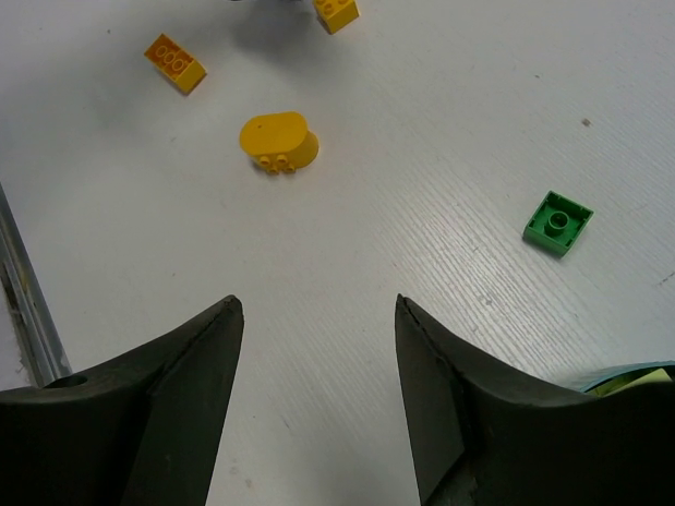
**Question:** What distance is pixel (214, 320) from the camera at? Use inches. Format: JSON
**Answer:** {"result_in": 4.7}

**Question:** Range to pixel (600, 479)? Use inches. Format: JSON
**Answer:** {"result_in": 1.6}

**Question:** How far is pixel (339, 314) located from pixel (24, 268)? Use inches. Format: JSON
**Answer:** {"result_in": 14.1}

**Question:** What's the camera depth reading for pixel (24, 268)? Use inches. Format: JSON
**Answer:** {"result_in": 17.8}

